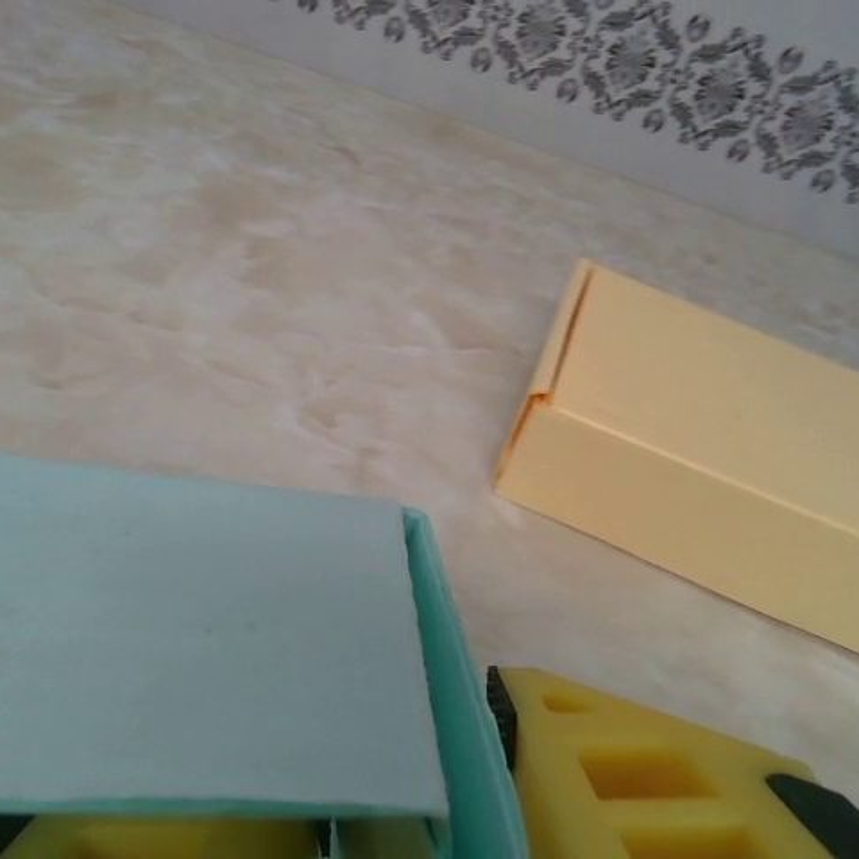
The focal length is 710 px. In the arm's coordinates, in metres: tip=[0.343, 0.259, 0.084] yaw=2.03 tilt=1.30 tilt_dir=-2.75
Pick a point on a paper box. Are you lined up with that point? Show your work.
Paper box: at (76, 639)
Going straight down, the gripper lands at: (416, 703)
Error right in the image ≈ -0.038 m
Error up in the image ≈ -0.010 m (measured parallel to the ground, though from here the point appears above the landing spot)
Image right, in the arm's axes = (cos(yaw), sin(yaw)) = (cos(2.03), sin(2.03)) = (-0.443, 0.896)
Image up, in the arm's axes = (-sin(yaw), cos(yaw)) = (-0.896, -0.443)
Move = error right × image right + error up × image up = -0.038 × (-0.443, 0.896) + (-0.010) × (-0.896, -0.443) = (0.026, -0.030) m
Target = tip + move = (0.343, 0.259) + (0.026, -0.030) = (0.369, 0.229) m
Distance to move = √(0.026² + (-0.030)²) = 0.040 m
Lined up (within 0.02 m)? 0.040 ≥ 0.02, so no
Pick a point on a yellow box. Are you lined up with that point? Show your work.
Yellow box: at (766, 473)
Going straight down, the gripper lands at: (416, 703)
Error right in the image ≈ 0.116 m
Error up in the image ≈ 0.101 m
Image right, in the arm's axes = (cos(yaw), sin(yaw)) = (cos(2.03), sin(2.03)) = (-0.443, 0.896)
Image up, in the arm's axes = (-sin(yaw), cos(yaw)) = (-0.896, -0.443)
Move = error right × image right + error up × image up = 0.116 × (-0.443, 0.896) + 0.101 × (-0.896, -0.443) = (-0.142, 0.059) m
Target = tip + move = (0.343, 0.259) + (-0.142, 0.059) = (0.201, 0.318) m
Distance to move = √((-0.142)² + 0.059²) = 0.154 m
Lined up (within 0.02 m)? 0.154 ≥ 0.02, so no
